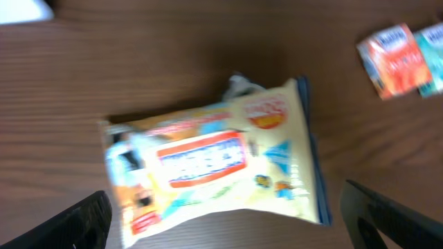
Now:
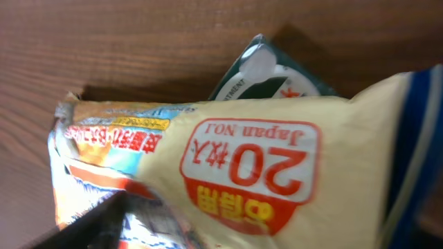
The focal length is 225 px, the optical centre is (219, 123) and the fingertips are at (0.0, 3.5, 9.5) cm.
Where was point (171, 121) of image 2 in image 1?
[228, 106]
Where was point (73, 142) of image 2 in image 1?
[159, 136]
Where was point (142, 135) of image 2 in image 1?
[218, 116]
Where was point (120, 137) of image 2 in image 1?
[204, 119]
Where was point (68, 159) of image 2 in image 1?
[158, 146]
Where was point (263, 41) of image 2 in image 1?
[242, 75]
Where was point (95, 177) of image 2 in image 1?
[199, 142]
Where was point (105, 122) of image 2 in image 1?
[186, 119]
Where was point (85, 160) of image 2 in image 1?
[181, 138]
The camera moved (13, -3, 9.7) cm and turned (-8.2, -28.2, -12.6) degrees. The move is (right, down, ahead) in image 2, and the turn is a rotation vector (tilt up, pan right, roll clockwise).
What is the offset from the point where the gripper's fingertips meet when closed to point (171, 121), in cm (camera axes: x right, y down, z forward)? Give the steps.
In image 1: (228, 106)
Lens distortion: small
Without the rotation = (228, 106) rotated by (8.2, 28.2, 12.6) degrees = (361, 84)
Parallax in x = 361 - 171 = 190 px
Pixels from centre = 361 - 219 = 142 px
Depth = (focal length * move right - pixels from centre * move ahead) / parallax = (225 * 13 - 142 * 9.7) / 190 = (2925 - 1377.4) / 190 = 1547.6 / 190 = 8.1 cm
Right of the camera = (x - centre x) * depth / focal length = (171 - 219) * 8.1 / 225 = -1.7 cm
Down from the camera = (y - centre y) * depth / focal length = (121 - 123) * 8.1 / 225 = -0.1 cm
From the fingertips = (right, down, depth) - fingertips = (-1.7, -0.1, 8.1) - (0.0, 3.5, 9.5) = (-1.7, -3.6, -1.4) cm
Would the fingertips close on that exact spot? no
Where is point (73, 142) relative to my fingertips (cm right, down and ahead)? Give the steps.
In image 1: (159, 136)
Lens distortion: small
Without the rotation = (159, 136) rotated by (8.2, 28.2, 12.6) degrees = (274, 102)
Parallax in x = 274 - 73 = 201 px
Pixels from centre = 274 - 219 = 55 px
Depth = (focal length * move right - pixels from centre * move ahead) / parallax = (225 * 13 - 55 * 9.7) / 201 = (2925 - 533.5) / 201 = 2391.5 / 201 = 11.9 cm
Right of the camera = (x - centre x) * depth / focal length = (73 - 219) * 11.9 / 225 = -7.7 cm
Down from the camera = (y - centre y) * depth / focal length = (142 - 123) * 11.9 / 225 = 1.0 cm
From the fingertips = (right, down, depth) - fingertips = (-7.7, 1.0, 11.9) - (0.0, 3.5, 9.5) = (-7.7, -2.5, 2.4) cm
Would the fingertips close on that exact spot? no
